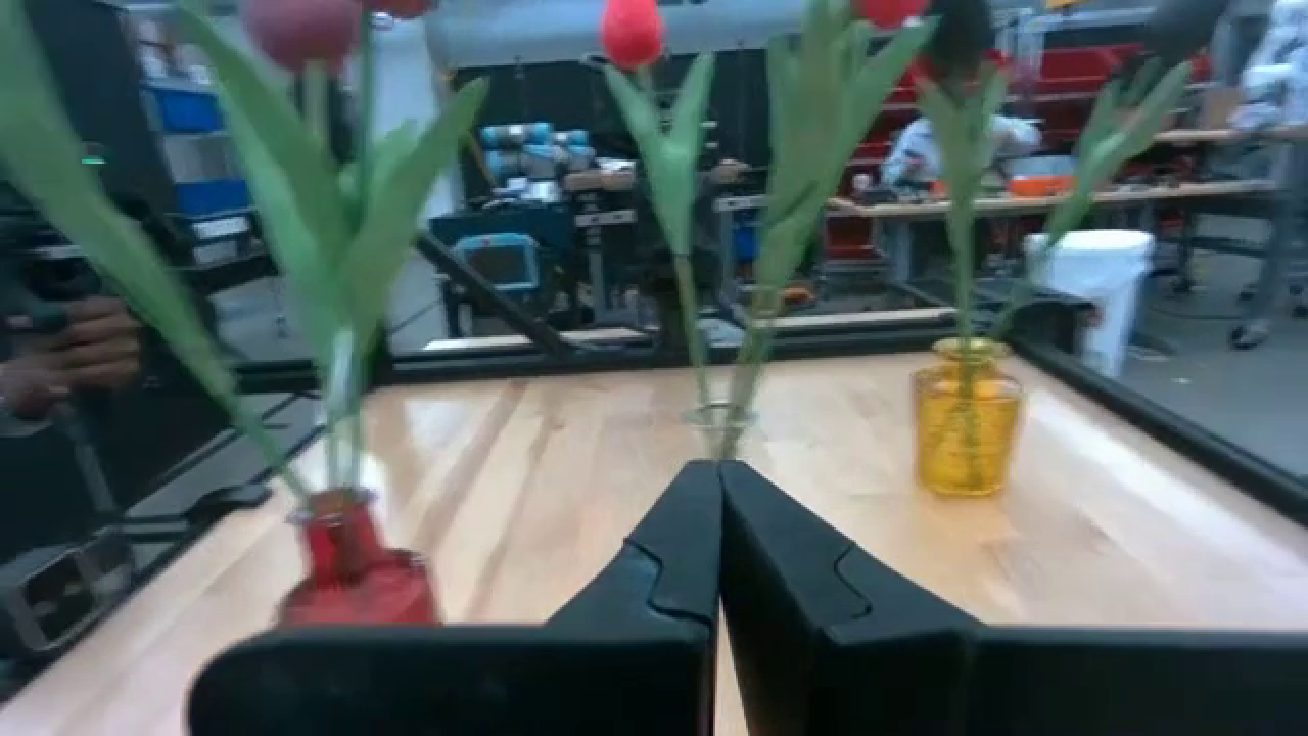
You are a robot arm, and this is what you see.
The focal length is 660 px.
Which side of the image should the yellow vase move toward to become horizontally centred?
Left.

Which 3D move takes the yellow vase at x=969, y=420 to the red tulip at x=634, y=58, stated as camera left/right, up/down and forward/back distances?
Left by 22.1 centimetres, then up by 20.2 centimetres, then back by 8.4 centimetres.

